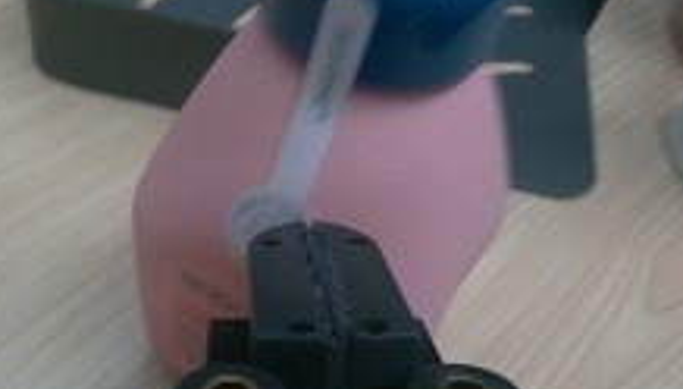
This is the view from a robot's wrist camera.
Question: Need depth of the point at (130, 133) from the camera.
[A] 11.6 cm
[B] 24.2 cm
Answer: [B] 24.2 cm

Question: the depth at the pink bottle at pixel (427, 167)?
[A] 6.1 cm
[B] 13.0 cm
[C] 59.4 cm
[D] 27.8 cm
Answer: [B] 13.0 cm

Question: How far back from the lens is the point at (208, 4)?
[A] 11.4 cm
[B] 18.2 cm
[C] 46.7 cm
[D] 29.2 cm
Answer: [D] 29.2 cm

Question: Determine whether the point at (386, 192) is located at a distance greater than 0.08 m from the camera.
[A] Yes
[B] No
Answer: [A] Yes

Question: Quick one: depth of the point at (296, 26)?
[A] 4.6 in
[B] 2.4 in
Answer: [A] 4.6 in

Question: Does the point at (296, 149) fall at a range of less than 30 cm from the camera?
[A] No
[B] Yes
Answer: [B] Yes

